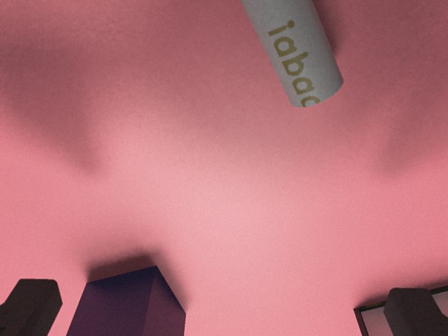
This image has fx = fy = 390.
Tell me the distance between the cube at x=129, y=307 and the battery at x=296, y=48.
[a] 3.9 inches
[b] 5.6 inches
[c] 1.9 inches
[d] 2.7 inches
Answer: a
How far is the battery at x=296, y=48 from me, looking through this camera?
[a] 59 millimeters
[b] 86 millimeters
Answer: b
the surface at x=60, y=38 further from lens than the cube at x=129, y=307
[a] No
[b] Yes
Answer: a
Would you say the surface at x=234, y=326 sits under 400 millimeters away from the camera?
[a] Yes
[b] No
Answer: a
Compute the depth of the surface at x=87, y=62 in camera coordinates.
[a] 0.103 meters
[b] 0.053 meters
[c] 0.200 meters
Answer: a
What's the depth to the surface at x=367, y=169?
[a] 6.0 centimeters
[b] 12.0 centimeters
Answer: b
